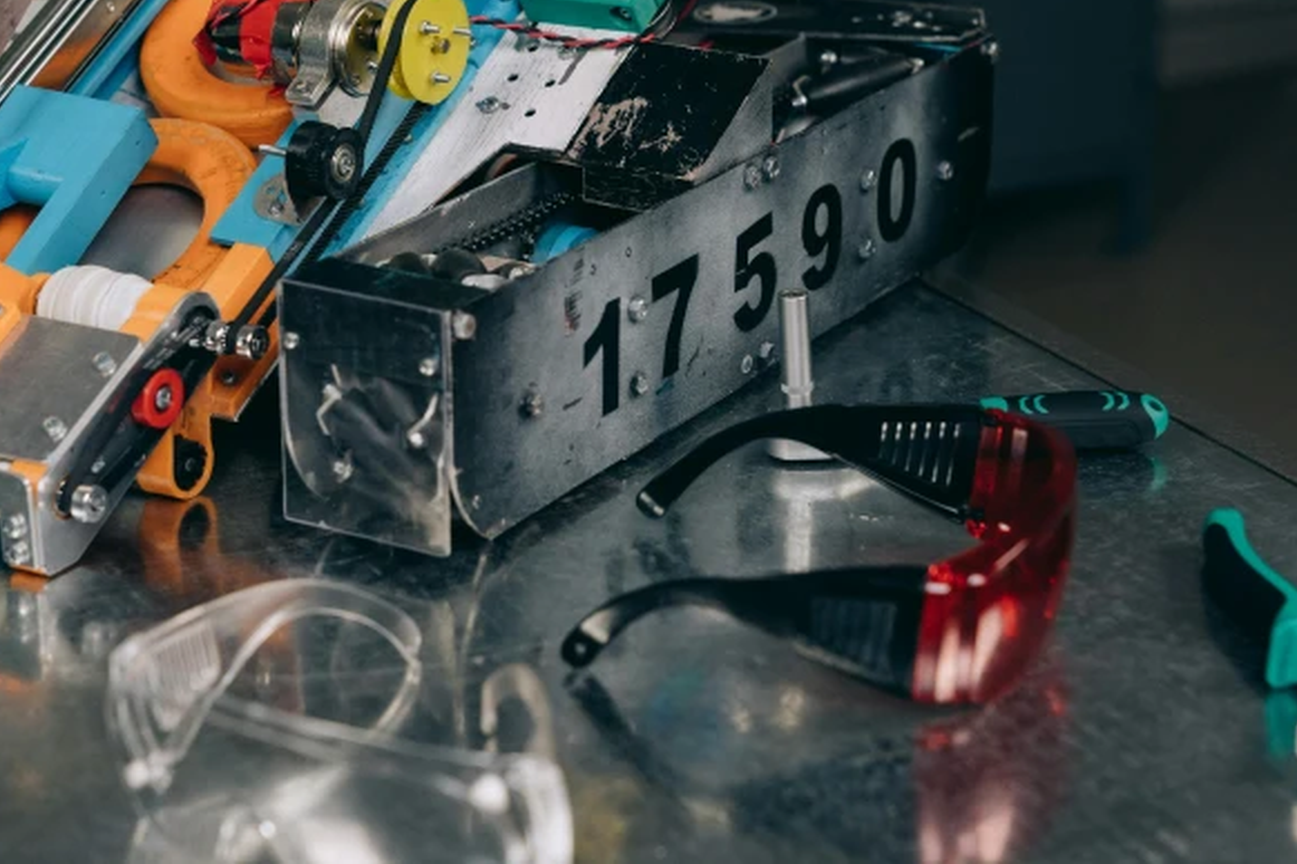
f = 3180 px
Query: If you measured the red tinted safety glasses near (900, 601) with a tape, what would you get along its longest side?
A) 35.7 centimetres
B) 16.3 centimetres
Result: B
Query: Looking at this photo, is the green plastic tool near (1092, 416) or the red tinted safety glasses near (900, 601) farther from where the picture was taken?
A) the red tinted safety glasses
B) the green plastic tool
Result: B
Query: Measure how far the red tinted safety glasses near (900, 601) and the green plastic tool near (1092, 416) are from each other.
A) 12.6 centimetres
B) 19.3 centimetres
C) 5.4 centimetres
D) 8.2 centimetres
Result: B
